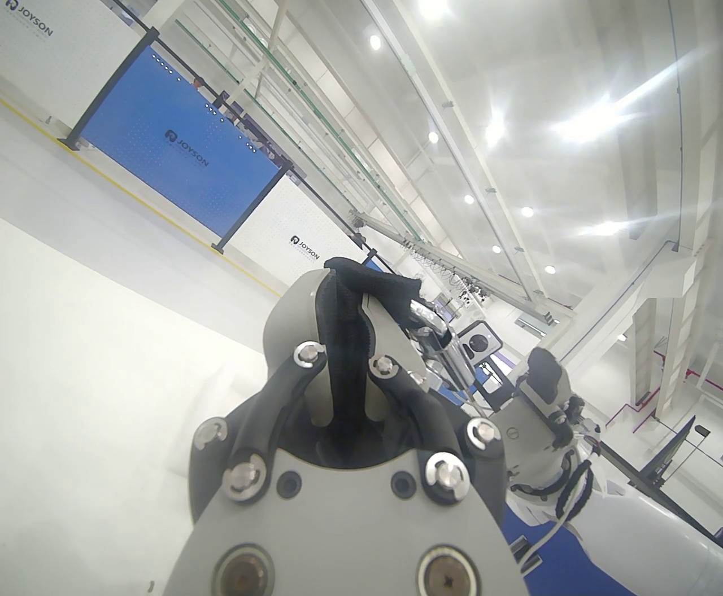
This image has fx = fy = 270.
camera proximity the spot at pixel (554, 184) vs the spot at pixel (303, 237) - the spot at pixel (303, 237)
measured depth of the spot at pixel (251, 426) - 0.07 meters
deeper object, the spot at pixel (212, 136) vs the spot at pixel (622, 425) - the spot at pixel (622, 425)
the spot at pixel (404, 218) distance from lens - 6.18 meters
